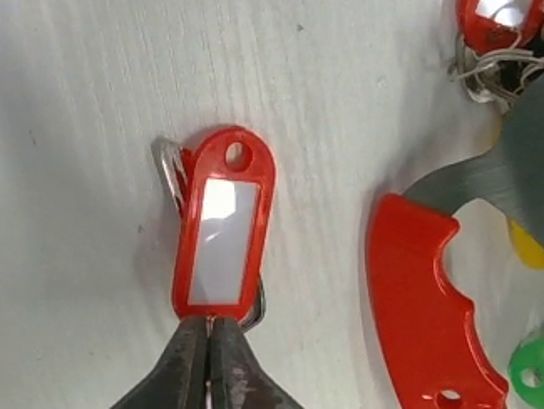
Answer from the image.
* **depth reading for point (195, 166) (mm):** 145
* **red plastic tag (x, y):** (223, 237)
